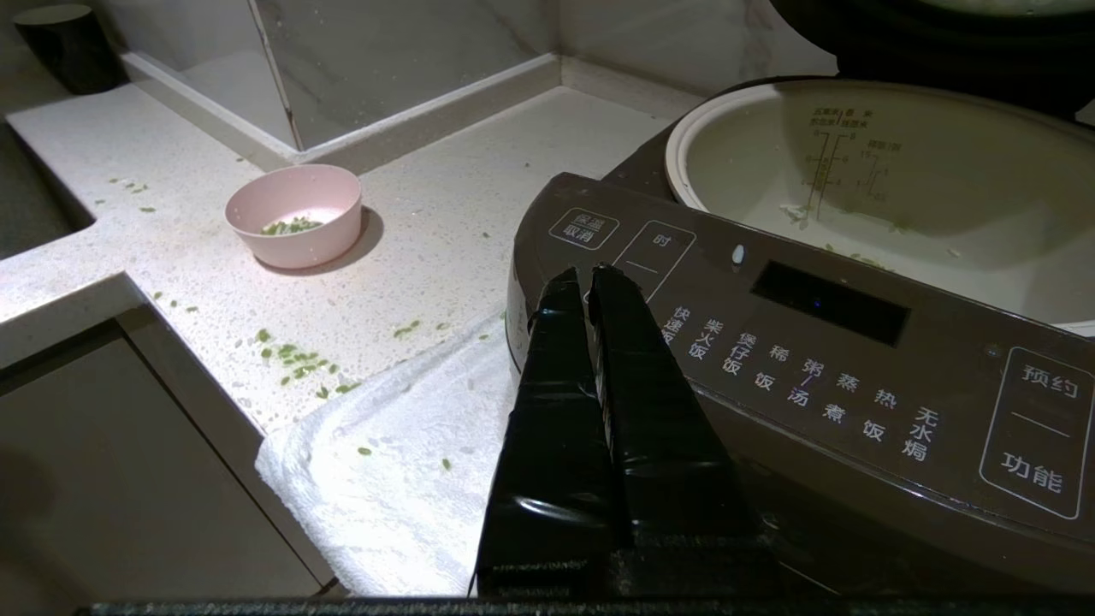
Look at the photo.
[request] Nearer to camera: the pot, or the bowl?
a: the bowl b: the pot
[reply] b
[request] Tell me if the bowl is wider than 300 millimetres.
a: Yes b: No
[reply] b
[request] Estimate the true distance between the pot and the bowl.
a: 1157 millimetres b: 530 millimetres c: 1709 millimetres d: 783 millimetres
[reply] b
